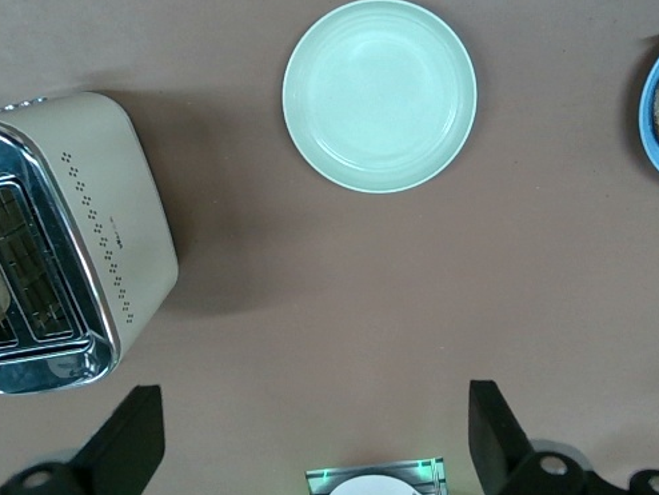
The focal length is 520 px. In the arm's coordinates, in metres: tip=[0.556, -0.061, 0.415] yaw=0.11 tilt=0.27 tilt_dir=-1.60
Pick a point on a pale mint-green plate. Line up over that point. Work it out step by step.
Pale mint-green plate: at (379, 84)
Where the gripper would land: (356, 122)
Offset right in the picture: about 0.023 m
Offset up in the picture: about 0.039 m
Picture right, in the arm's axes = (cos(yaw), sin(yaw)) = (cos(0.11), sin(0.11)) = (0.994, 0.110)
Picture up, in the arm's axes = (-sin(yaw), cos(yaw)) = (-0.110, 0.994)
Move = offset right * picture right + offset up * picture up = 0.023 * (0.994, 0.110) + 0.039 * (-0.110, 0.994) = (0.019, 0.041) m
Goal = tip + move = (0.556, -0.061) + (0.019, 0.041) = (0.575, -0.020) m
Distance to move = sqrt(0.019^2 + 0.041^2) = 0.045 m
Lined up already (within 0.02 m)? 0.045 >= 0.02, so no
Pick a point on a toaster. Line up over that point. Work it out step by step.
Toaster: at (47, 179)
Where the gripper would land: (356, 122)
Offset right in the picture: about -0.239 m
Offset up in the picture: about -0.007 m
Picture right, in the arm's axes = (cos(yaw), sin(yaw)) = (cos(0.11), sin(0.11)) = (0.994, 0.110)
Picture up, in the arm's axes = (-sin(yaw), cos(yaw)) = (-0.110, 0.994)
Move = offset right * picture right + offset up * picture up = -0.239 * (0.994, 0.110) + (-0.007) * (-0.110, 0.994) = (-0.237, -0.033) m
Goal = tip + move = (0.556, -0.061) + (-0.237, -0.033) = (0.319, -0.094) m
Distance to move = sqrt((-0.237)^2 + (-0.033)^2) = 0.239 m
Lined up already (within 0.02 m)? 0.239 >= 0.02, so no
